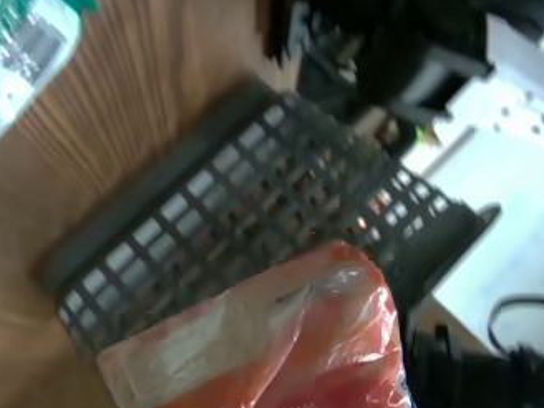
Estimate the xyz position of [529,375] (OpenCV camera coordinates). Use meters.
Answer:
(0.140, 0.094, 0.307)

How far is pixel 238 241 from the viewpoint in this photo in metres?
0.513

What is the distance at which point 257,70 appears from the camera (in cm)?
58.3

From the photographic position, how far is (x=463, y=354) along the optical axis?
0.316 meters

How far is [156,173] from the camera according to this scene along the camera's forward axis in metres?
0.541

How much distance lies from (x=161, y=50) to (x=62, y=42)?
13.2 centimetres

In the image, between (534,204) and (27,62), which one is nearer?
(27,62)

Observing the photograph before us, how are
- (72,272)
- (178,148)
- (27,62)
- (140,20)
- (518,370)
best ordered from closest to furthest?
(27,62) → (518,370) → (140,20) → (72,272) → (178,148)

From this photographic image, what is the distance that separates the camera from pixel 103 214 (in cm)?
52.4

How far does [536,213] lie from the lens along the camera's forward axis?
9.598 ft

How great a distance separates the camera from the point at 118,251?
0.506m

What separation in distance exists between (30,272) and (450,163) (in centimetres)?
273.1

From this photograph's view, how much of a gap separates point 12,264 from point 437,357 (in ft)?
1.171

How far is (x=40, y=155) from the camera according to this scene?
1.212 ft

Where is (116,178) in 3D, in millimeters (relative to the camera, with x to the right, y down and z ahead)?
(-146, -24, 496)

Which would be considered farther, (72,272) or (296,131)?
(296,131)

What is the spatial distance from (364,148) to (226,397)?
50.1 centimetres

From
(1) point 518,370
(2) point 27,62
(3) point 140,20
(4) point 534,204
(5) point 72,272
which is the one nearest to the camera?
(2) point 27,62

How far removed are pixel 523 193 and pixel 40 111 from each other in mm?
2969

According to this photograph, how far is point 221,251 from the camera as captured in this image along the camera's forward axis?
510mm

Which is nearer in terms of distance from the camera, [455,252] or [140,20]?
[140,20]

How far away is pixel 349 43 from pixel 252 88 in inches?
6.39

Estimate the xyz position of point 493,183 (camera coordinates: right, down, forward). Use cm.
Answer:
(112.7, -10.1, 294.4)
